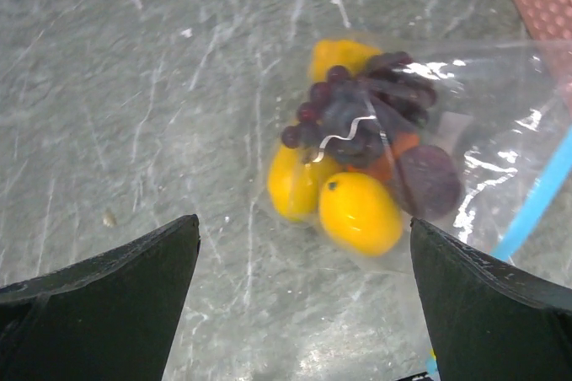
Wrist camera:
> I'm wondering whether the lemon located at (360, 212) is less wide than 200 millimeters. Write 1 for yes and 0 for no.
1
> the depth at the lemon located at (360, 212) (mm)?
281 millimeters
